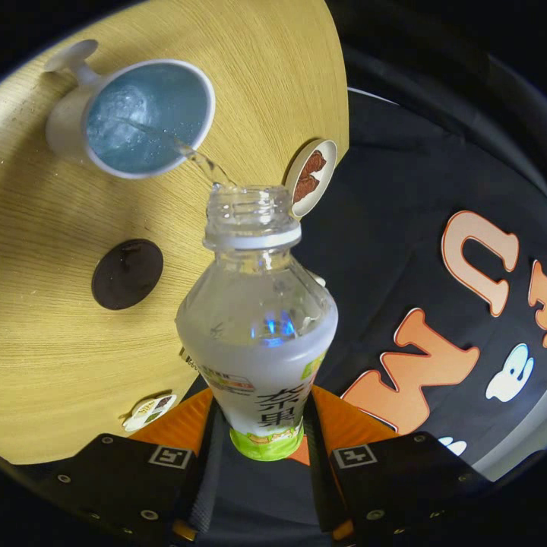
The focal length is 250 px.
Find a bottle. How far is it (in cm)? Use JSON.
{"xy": [257, 310], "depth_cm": 7.7}
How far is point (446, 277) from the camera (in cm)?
55.2
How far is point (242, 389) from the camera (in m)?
0.08
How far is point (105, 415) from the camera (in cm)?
41.7
